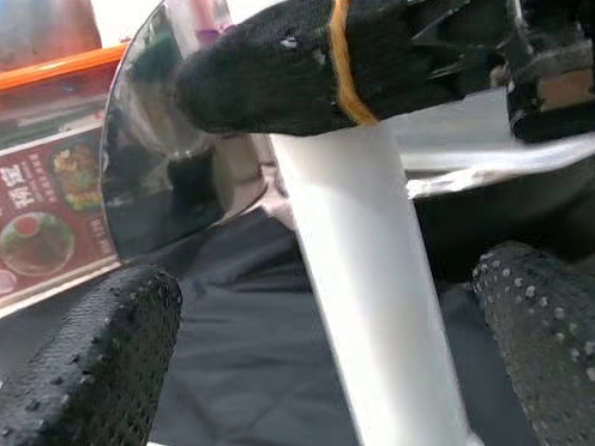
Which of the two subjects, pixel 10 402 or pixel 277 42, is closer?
pixel 10 402

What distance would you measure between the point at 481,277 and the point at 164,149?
656 mm

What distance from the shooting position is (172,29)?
684 mm

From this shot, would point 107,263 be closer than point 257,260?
No

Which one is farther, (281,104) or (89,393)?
(281,104)

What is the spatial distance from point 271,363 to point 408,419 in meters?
0.203

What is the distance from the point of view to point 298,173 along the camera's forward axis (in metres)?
0.138

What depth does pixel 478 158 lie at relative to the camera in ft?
1.228

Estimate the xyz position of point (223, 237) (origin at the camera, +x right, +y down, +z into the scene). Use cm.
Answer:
(-9.1, 1.9, 60.6)

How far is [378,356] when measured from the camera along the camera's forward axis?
0.140 meters

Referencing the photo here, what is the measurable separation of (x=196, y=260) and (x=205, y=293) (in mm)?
95

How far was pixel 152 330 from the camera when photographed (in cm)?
8.2

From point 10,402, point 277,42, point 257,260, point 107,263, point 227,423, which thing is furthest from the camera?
point 107,263

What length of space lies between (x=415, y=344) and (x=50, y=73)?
2.097 ft

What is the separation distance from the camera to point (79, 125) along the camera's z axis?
0.651 meters

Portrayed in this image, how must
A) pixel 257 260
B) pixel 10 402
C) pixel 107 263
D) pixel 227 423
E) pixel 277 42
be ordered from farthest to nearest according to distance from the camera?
pixel 107 263, pixel 257 260, pixel 227 423, pixel 277 42, pixel 10 402

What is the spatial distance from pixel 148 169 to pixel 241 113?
593mm

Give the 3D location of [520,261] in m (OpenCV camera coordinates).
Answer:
(0.039, 0.007, 0.086)

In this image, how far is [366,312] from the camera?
0.143 m

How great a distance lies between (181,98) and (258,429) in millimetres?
217

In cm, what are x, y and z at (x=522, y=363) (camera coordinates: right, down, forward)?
(3.7, 2.3, 8.0)

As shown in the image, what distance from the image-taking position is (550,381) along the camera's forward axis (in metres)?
0.072

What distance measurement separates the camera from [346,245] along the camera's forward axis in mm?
143
